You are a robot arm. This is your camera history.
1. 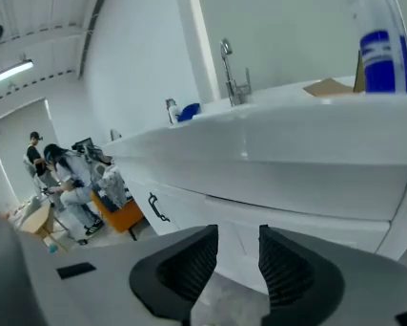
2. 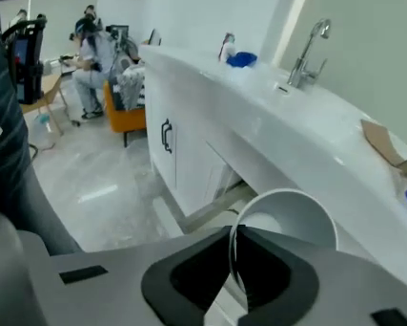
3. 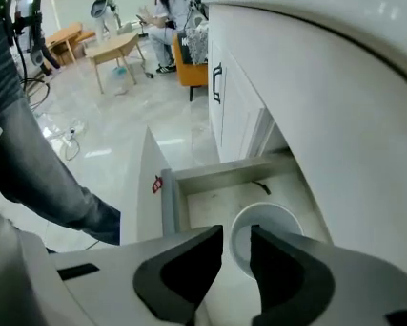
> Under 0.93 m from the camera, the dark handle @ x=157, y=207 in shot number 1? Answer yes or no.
yes
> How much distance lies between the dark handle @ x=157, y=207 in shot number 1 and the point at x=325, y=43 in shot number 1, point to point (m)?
Just about 1.011 m.
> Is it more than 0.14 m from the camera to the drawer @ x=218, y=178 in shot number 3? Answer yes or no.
yes
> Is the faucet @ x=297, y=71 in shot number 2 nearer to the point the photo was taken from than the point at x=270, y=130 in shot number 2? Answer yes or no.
no
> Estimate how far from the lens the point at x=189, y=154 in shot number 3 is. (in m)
About 0.922 m from the camera.
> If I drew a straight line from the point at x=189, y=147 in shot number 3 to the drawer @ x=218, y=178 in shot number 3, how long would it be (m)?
I get 0.762 m.
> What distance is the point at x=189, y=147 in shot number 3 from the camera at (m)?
Its depth is about 0.953 m.
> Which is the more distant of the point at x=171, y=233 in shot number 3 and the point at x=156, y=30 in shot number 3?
The point at x=156, y=30 in shot number 3, it's more distant.
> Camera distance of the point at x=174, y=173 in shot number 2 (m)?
0.625 m from the camera.
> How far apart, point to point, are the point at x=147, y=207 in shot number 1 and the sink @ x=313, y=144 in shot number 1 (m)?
It comes to 0.746 m.
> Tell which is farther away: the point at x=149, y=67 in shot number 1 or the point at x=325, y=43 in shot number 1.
Farther: the point at x=149, y=67 in shot number 1
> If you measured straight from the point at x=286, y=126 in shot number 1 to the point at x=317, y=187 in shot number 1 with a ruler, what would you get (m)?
Close to 0.088 m.
